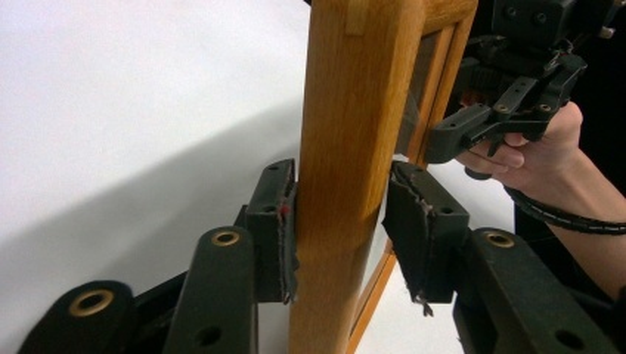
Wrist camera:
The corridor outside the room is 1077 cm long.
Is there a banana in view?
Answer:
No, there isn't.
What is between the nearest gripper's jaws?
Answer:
An upright piece of wood is between the jaws.
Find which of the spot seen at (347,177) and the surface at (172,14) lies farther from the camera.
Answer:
The farther one is the surface at (172,14).
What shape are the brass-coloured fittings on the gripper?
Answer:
They are round rings.
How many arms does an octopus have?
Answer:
Eight arms
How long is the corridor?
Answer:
1077 cm
